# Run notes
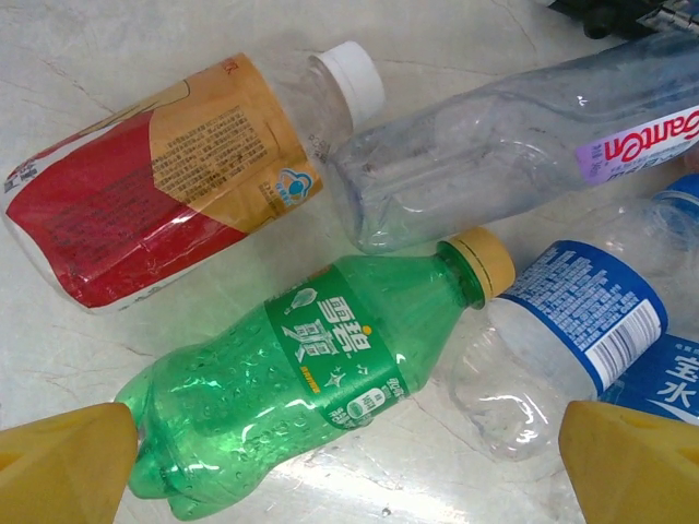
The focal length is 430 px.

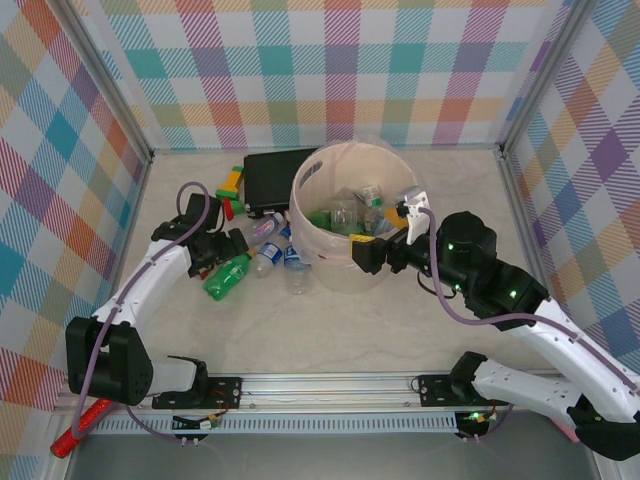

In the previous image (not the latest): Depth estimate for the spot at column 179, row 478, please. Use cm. about 14 cm
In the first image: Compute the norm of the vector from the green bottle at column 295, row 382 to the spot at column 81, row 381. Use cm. about 11 cm
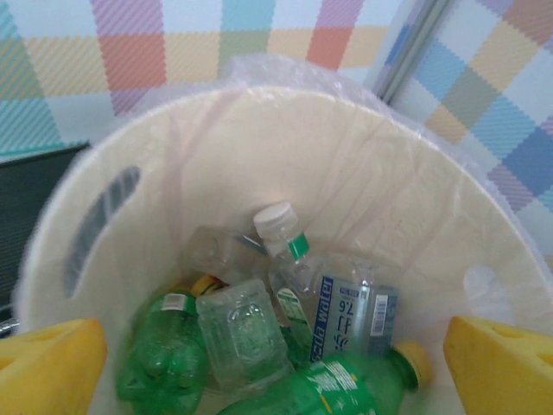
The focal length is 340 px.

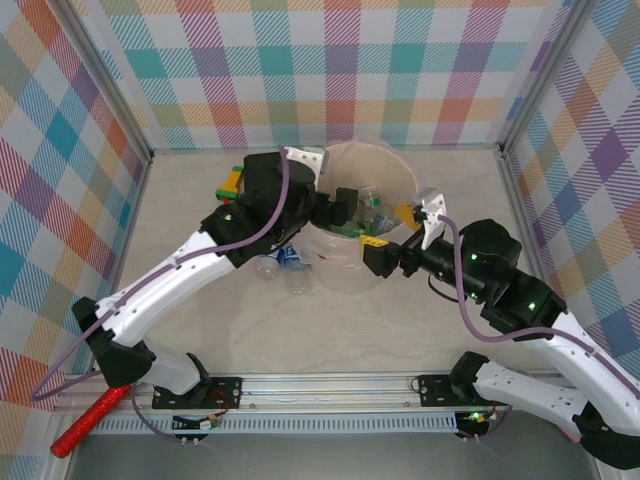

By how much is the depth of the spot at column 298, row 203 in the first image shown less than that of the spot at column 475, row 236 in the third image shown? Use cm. 7 cm
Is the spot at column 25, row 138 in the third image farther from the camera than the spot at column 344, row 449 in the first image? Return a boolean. true
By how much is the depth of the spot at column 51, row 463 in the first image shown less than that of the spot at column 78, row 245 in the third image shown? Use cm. 11 cm
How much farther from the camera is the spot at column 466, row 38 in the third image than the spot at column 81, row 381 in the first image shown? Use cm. 44 cm
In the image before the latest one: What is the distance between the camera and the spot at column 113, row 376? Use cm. about 22 cm
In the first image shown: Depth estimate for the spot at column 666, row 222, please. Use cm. about 19 cm
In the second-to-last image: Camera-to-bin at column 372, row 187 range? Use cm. about 29 cm
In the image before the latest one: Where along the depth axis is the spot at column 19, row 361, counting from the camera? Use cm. about 7 cm
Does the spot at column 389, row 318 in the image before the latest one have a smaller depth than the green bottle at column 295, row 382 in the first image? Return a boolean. false
